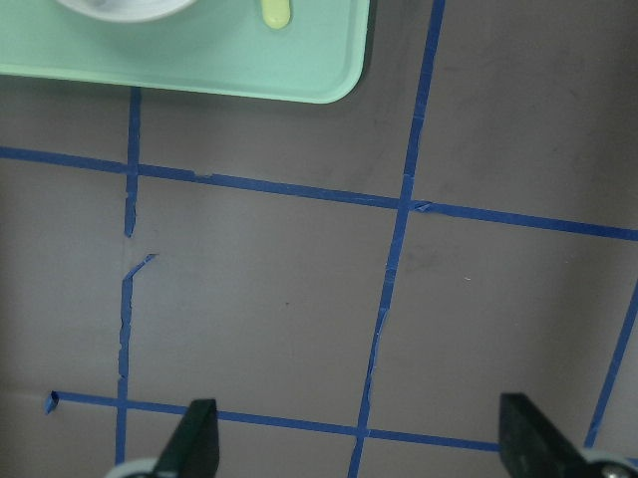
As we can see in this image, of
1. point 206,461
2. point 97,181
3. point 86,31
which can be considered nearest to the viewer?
point 206,461

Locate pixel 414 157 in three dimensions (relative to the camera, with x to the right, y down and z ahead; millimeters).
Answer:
(83, -73, 410)

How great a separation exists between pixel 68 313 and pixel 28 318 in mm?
40

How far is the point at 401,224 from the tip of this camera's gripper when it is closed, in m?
0.282

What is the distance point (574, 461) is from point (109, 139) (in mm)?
408

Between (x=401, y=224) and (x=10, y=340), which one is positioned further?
(x=10, y=340)

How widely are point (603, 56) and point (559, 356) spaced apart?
0.921 feet

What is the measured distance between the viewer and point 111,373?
463 millimetres

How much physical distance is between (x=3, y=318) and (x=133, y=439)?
178 mm

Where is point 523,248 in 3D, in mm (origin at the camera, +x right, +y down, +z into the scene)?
(190, 7, 432)

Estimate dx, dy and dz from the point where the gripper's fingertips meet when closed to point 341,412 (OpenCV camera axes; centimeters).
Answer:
(1.0, 12.0, 31.6)

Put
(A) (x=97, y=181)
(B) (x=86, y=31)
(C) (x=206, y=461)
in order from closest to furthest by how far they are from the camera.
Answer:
(C) (x=206, y=461), (B) (x=86, y=31), (A) (x=97, y=181)

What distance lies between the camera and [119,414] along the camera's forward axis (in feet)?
1.559

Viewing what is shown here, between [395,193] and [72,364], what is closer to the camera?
[395,193]

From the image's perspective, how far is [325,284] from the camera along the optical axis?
0.440m

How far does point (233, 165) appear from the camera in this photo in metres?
0.411

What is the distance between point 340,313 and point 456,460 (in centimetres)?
21.1

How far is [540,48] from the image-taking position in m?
0.387

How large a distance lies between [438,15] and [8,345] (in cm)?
50.3

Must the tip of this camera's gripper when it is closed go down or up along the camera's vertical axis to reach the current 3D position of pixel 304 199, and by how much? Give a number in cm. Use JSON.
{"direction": "up", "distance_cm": 9.5}

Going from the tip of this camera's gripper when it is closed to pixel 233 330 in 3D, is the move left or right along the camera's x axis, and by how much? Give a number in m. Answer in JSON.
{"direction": "left", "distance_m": 0.097}

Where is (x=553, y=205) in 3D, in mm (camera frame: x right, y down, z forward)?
(213, -32, 422)

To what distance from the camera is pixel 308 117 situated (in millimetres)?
400

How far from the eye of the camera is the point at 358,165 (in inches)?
16.20

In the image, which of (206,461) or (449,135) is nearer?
(206,461)

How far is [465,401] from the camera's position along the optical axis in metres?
0.474

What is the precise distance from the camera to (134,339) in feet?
1.487
